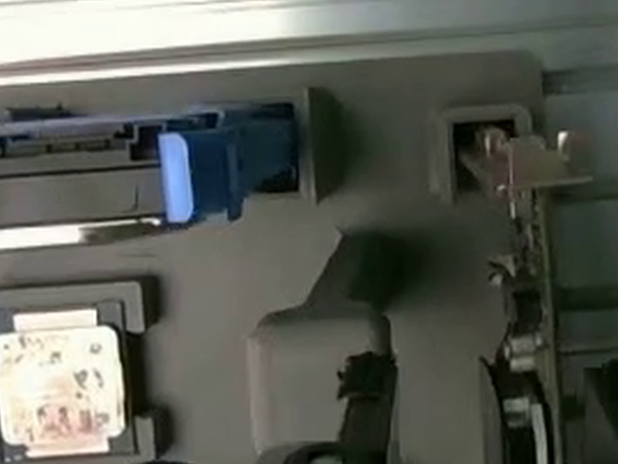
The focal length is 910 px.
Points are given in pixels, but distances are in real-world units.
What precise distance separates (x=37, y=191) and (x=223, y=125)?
0.132 ft

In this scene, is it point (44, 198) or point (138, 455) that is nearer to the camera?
point (44, 198)

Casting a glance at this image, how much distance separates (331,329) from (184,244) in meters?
0.155

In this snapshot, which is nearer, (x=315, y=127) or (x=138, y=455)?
(x=315, y=127)

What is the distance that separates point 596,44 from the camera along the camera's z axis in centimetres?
31.1

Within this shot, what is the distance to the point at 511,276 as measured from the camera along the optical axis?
0.263 metres

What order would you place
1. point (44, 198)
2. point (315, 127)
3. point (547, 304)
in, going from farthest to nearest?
point (315, 127), point (547, 304), point (44, 198)

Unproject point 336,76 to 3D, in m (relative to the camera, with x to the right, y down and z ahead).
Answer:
(0.010, -0.055, 0.321)

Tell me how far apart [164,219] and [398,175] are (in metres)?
0.154

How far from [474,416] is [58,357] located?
0.480 feet

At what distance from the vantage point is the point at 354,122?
322mm

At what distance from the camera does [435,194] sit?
322 millimetres

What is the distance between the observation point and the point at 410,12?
318 millimetres

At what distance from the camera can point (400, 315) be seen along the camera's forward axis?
330 mm

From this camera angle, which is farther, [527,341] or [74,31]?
[74,31]

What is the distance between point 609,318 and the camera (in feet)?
1.067

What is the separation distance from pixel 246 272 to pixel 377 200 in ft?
0.175

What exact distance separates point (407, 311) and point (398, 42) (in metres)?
0.097

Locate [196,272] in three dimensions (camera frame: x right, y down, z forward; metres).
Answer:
(-0.039, 0.014, 0.337)

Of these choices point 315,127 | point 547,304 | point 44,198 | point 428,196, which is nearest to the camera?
point 44,198

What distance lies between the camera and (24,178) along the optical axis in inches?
7.21

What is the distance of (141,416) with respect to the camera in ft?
1.102

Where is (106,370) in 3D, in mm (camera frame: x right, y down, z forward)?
(-68, 46, 330)
